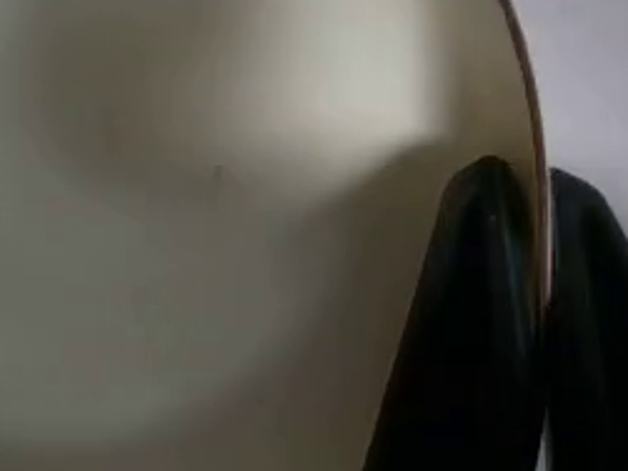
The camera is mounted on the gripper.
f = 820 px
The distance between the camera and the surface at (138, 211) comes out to 17.2 cm.
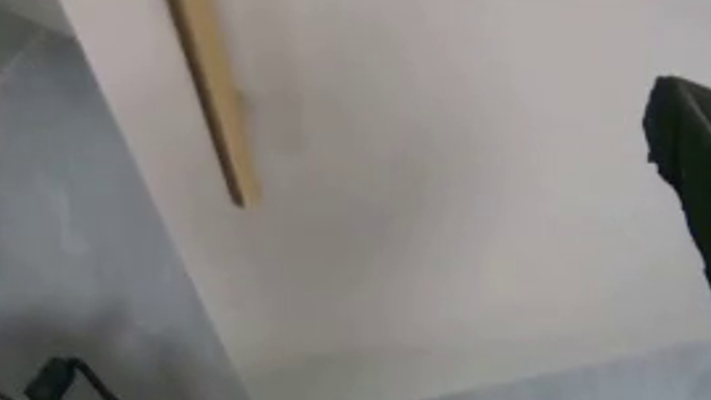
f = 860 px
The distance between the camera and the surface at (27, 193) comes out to 94.9 cm.
